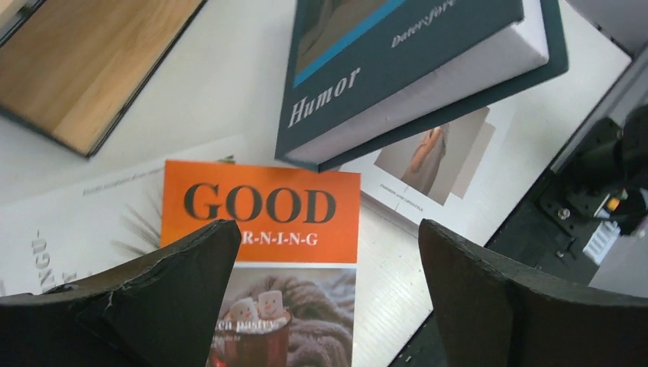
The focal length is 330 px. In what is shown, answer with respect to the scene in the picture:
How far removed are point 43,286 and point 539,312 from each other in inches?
15.48

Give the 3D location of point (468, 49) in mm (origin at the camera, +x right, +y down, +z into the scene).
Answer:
(52, -52, 123)

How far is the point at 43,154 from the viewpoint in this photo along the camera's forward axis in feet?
1.211

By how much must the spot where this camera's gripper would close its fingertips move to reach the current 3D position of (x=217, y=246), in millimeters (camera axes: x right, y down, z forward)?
(-42, 4, -21)

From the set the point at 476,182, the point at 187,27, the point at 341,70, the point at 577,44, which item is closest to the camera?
the point at 341,70

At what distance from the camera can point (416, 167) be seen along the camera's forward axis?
1.267 ft

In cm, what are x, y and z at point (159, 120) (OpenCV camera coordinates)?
(-20.5, -8.2, 39.8)

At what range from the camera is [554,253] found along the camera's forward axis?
0.430m

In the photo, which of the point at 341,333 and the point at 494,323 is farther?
the point at 341,333

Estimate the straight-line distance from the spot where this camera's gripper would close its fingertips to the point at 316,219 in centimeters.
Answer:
15.3

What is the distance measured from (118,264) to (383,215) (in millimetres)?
286

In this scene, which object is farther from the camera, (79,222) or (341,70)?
(79,222)

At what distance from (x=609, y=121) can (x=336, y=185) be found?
46.5 centimetres

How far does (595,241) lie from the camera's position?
1.429ft

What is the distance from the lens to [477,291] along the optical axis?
0.295 feet

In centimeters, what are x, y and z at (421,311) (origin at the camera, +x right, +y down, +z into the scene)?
(11.0, 14.6, 39.0)

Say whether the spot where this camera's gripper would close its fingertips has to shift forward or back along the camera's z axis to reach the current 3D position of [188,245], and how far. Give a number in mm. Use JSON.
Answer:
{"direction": "back", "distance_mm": 41}

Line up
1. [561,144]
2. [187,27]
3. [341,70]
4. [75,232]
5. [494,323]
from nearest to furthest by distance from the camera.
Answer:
1. [494,323]
2. [341,70]
3. [75,232]
4. [187,27]
5. [561,144]

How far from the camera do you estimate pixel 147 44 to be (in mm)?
405

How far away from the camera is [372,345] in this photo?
37.3 centimetres

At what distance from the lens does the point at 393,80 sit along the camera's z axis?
0.152 metres

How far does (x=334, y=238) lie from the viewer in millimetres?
305

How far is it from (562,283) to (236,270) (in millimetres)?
255

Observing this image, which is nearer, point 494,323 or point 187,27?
point 494,323

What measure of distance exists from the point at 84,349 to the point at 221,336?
0.796 feet

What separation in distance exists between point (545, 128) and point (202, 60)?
1.602ft

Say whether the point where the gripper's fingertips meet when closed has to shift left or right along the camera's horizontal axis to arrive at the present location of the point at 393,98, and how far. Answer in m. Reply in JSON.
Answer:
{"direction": "right", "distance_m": 0.032}
